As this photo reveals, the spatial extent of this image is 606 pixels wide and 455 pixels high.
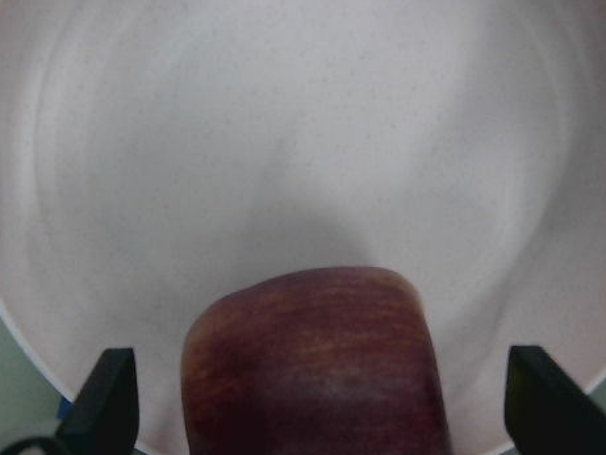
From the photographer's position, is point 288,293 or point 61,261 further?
point 61,261

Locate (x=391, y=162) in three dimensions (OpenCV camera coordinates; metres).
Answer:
(0.026, -0.019, 0.184)

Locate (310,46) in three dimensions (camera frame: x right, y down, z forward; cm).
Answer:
(0.2, -5.0, 17.1)

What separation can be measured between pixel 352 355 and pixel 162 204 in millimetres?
83

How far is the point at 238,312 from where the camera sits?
5.88 inches

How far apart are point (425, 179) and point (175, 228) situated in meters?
0.077

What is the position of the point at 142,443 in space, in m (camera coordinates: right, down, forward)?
(-0.048, 0.064, 0.182)

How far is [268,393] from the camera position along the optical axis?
0.437 feet

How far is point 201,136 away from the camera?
0.588 ft

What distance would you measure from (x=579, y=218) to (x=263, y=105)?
0.324 feet

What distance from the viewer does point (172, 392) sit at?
19.3cm

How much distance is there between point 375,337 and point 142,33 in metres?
0.102

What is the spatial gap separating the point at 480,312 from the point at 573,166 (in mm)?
53

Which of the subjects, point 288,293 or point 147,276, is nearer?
point 288,293

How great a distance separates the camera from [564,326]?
7.47 inches

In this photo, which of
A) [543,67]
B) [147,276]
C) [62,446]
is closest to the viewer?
[62,446]

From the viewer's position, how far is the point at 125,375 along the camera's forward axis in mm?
135

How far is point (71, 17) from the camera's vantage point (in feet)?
0.523

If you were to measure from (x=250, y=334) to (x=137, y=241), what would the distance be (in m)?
0.065

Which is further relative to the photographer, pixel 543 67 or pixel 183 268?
pixel 183 268

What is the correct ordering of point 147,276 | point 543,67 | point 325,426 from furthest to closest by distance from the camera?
1. point 147,276
2. point 543,67
3. point 325,426

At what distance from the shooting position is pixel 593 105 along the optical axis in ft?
0.566

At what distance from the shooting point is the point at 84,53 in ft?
0.544
